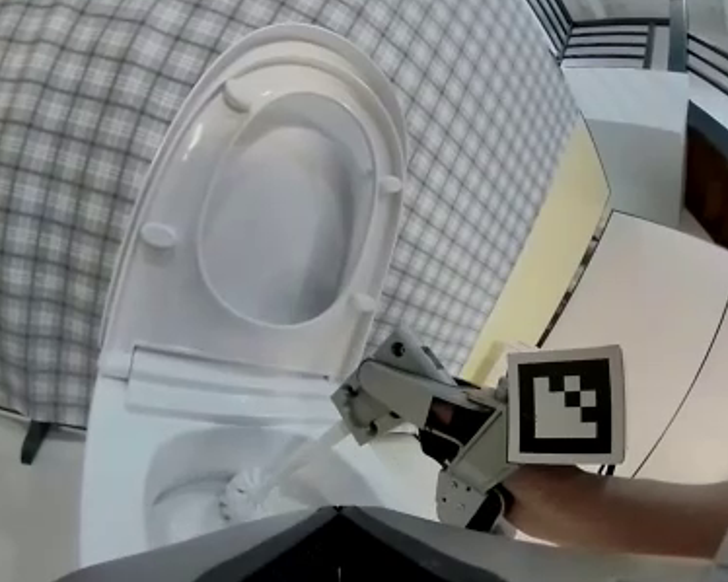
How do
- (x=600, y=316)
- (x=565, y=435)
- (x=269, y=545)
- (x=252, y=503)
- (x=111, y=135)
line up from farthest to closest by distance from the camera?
(x=600, y=316)
(x=111, y=135)
(x=252, y=503)
(x=565, y=435)
(x=269, y=545)

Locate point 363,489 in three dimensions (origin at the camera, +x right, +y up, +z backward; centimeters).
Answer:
(0.4, -24.9, -31.9)

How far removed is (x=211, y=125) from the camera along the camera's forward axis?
0.975 feet

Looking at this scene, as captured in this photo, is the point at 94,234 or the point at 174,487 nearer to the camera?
the point at 174,487

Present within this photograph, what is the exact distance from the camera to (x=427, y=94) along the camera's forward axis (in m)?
0.727

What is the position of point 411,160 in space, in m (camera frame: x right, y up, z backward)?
(0.128, 0.344, -0.770)

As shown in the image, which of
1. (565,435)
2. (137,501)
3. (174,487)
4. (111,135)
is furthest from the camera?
(111,135)

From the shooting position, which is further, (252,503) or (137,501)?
(252,503)

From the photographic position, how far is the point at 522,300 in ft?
4.347

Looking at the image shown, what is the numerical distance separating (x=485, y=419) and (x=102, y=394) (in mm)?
374

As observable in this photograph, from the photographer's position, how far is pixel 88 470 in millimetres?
153

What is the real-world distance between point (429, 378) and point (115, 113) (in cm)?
66.3

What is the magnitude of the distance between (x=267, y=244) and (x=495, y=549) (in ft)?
1.398

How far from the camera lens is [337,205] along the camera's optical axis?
0.478 m

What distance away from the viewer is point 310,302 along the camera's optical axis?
1.558 ft

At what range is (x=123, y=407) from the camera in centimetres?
23.7

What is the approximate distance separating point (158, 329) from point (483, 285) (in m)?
1.096

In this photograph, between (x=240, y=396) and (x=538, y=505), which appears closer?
(x=538, y=505)

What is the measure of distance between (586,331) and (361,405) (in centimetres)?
185.5

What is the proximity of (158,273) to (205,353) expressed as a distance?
0.118 m

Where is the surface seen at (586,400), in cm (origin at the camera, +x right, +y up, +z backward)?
(12.2, -5.3, -13.4)

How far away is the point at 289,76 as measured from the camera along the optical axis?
33.9 centimetres

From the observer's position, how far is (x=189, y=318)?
322 millimetres
